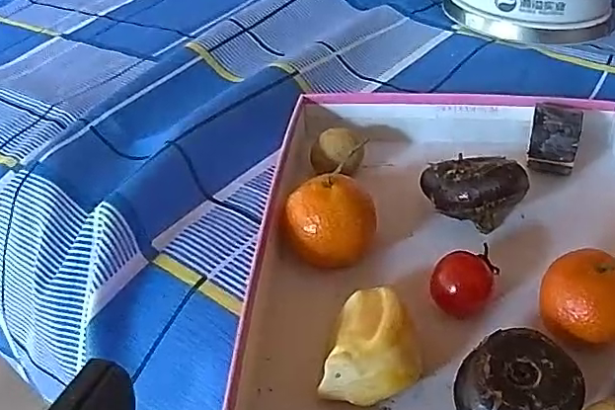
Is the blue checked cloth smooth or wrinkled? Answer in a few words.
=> wrinkled
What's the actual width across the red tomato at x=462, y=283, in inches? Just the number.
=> 1.0
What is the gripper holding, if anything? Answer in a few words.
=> nothing
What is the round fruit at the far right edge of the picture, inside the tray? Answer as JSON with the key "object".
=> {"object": "orange"}
